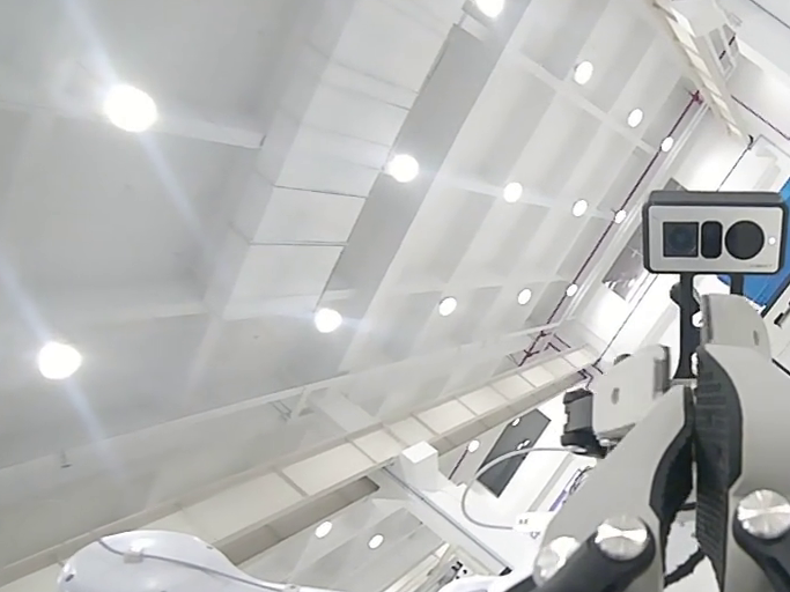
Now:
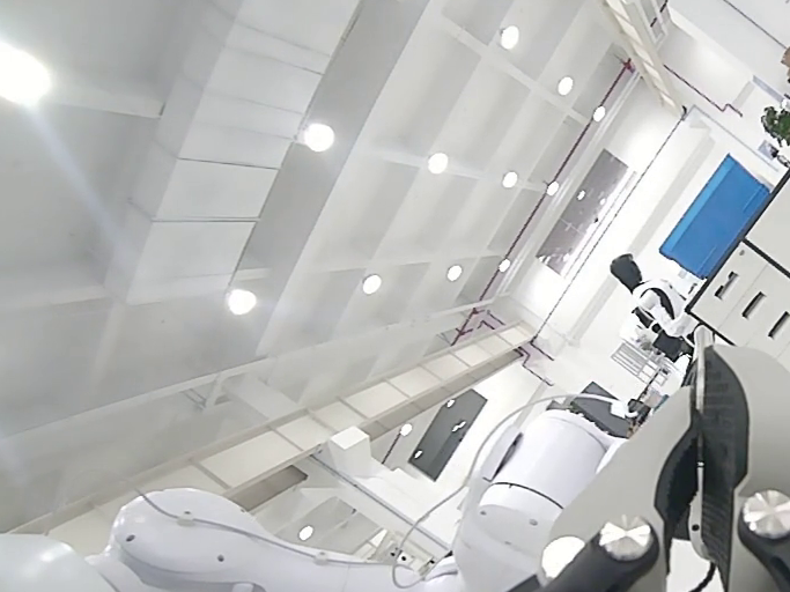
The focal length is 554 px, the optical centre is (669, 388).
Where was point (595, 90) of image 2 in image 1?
[663, 122]
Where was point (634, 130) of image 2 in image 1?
[700, 159]
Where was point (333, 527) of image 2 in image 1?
[402, 537]
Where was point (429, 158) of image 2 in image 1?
[505, 188]
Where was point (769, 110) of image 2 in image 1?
out of view
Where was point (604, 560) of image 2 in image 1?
on the gripper
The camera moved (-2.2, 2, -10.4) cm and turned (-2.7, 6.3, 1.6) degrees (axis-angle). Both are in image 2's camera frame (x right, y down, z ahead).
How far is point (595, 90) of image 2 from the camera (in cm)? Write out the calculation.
In image 1: (663, 122)
Lens distortion: small
Without the rotation = (663, 122) rotated by (2.7, -6.3, -1.6) degrees = (593, 88)
Shift in x = 593 - 595 = -2 px, too small to triangulate
Estimated depth: about 619.8 cm
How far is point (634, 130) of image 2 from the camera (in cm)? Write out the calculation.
In image 1: (700, 159)
Lens distortion: small
Without the rotation = (700, 159) rotated by (2.7, -6.3, -1.6) degrees = (632, 128)
Shift in x = 632 - 634 = -2 px, too small to triangulate
Estimated depth: about 625.1 cm
